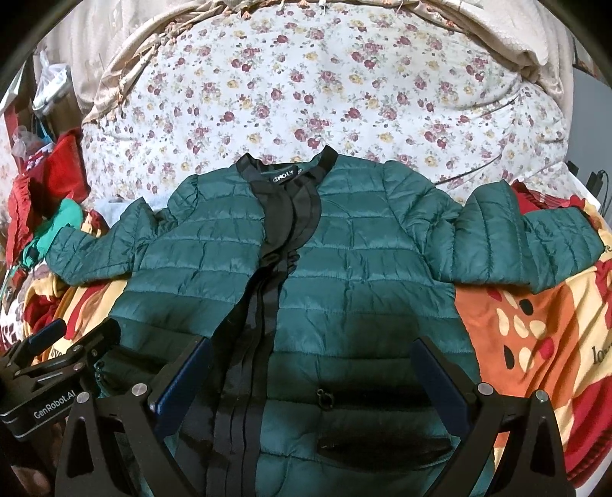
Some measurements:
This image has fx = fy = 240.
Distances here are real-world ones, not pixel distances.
### Can you estimate how far point column 129, row 147 is from point column 155, row 144? Roughly is fine. Write numbers in words.
Twelve centimetres.

### Roughly how far is point column 271, row 252 from point column 274, row 368 in the actual scene? Roughly is fine. Write numbers in words.
Fourteen centimetres.

### Can you tell me which is farther away, point column 274, row 368 or point column 271, row 252?
Point column 271, row 252.

